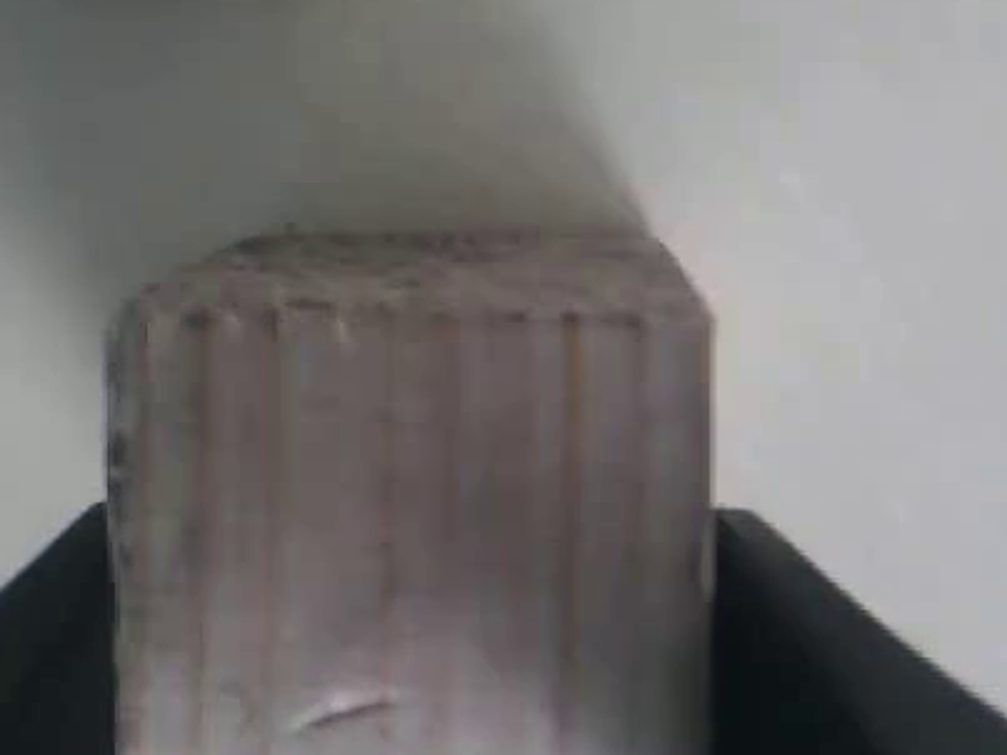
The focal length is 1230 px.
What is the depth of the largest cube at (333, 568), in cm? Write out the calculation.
Actual size ≈ 4.4 cm
Edge pixels: (116, 568), (708, 568)
Size in the image = 708 − 116 = 592 px
Depth = focal length × actual size ÷ size in the image = 1230 × 4.4 ÷ 592 = 9.1 cm
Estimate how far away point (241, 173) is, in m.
0.152
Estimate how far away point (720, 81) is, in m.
0.143
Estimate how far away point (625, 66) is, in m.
0.144
